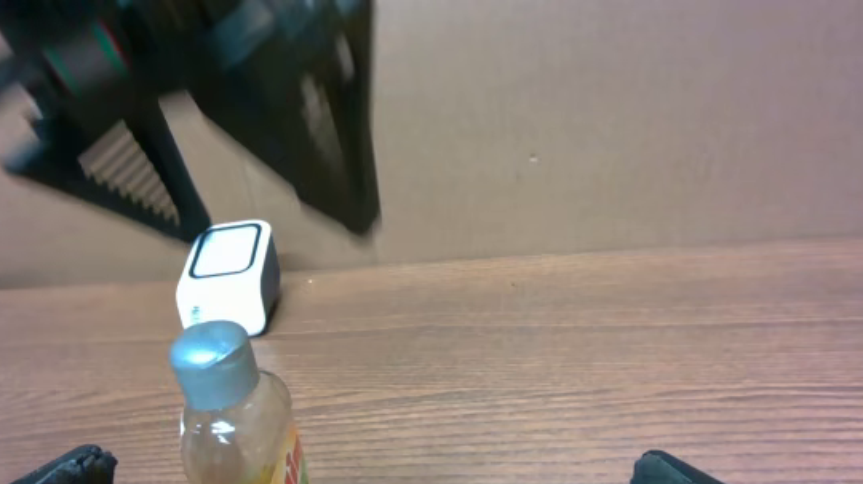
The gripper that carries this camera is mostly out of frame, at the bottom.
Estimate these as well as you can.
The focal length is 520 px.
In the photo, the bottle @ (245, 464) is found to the left of the gripper.
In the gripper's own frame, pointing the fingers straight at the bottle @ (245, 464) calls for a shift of 2.2in to the left and 3.0in down.
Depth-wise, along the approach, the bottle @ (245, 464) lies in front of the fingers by 3.3in.
